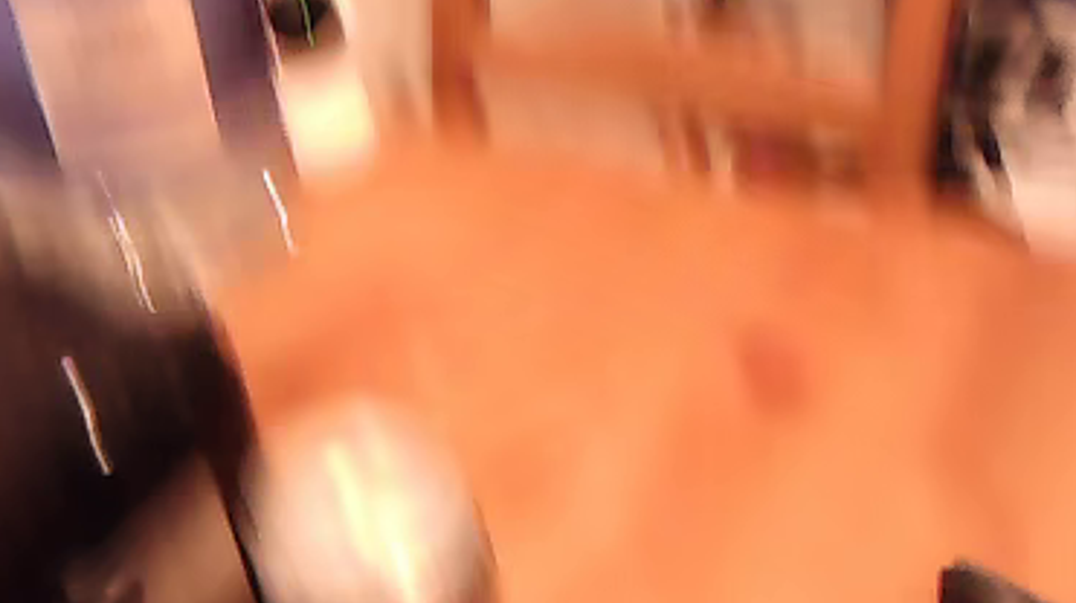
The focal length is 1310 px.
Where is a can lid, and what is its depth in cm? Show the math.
Pixel: (366, 526)
Edge pixels: (252, 556), (464, 496)
Apparent span = √((464 - 252)² + (556 - 496)²) = 220 px
Real span ≈ 5.7 cm
Distance = focal length · real span / apparent span = 1310 · 5.7 / 220 = 33.9 cm
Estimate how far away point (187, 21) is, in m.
0.57
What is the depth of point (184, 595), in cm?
40.6
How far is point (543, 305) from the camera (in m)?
0.62
